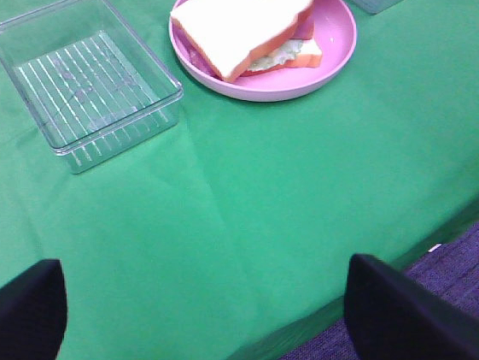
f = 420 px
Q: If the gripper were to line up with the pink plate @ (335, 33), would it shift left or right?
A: Right
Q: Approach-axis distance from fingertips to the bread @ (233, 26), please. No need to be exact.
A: 39 centimeters
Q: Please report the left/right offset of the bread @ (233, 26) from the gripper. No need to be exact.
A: Right: 4 centimeters
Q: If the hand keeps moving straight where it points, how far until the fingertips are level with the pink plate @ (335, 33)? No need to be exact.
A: 42 centimeters
